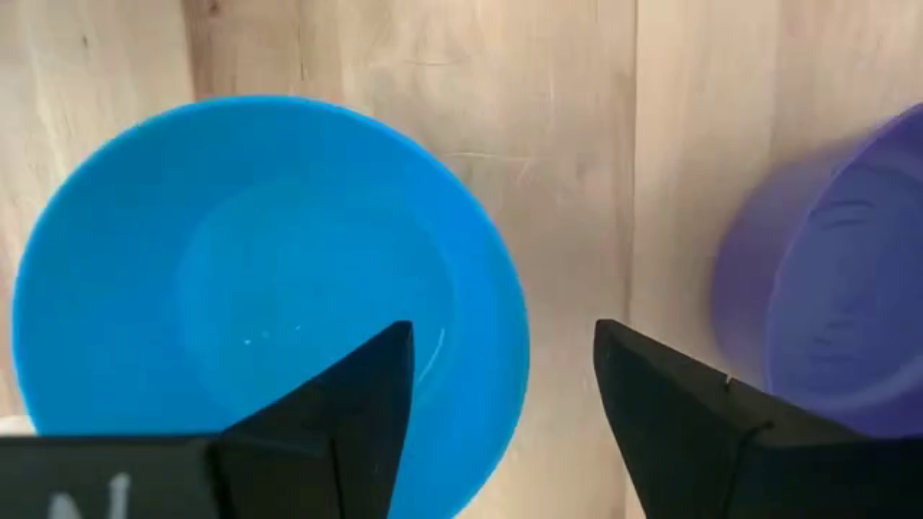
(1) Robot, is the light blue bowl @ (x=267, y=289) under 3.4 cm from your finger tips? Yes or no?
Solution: no
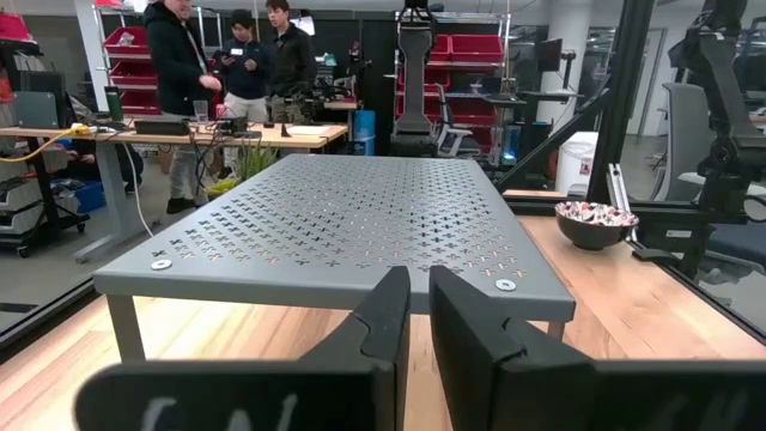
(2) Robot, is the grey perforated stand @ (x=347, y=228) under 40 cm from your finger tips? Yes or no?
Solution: yes
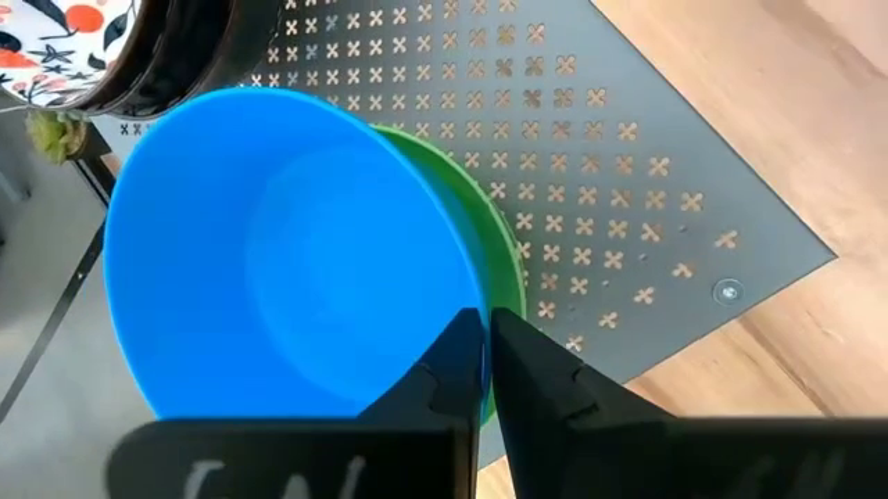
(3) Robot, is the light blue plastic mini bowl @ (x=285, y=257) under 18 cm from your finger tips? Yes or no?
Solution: yes
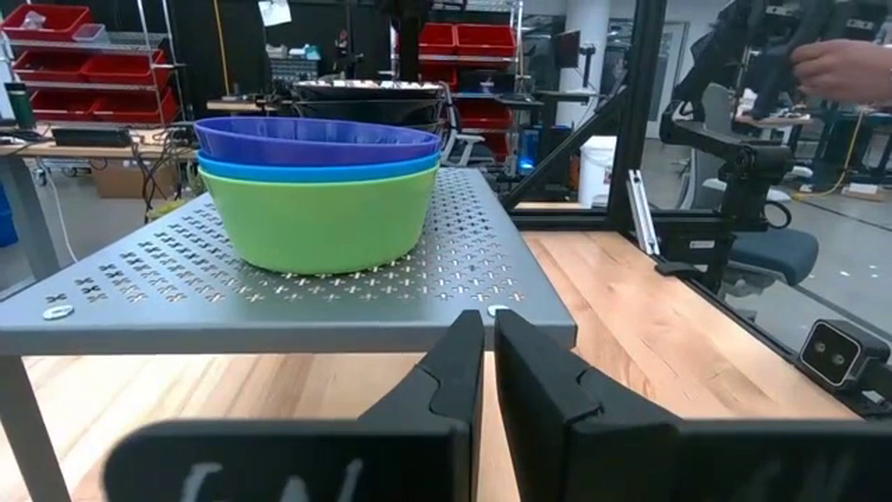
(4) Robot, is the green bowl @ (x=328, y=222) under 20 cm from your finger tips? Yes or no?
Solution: yes
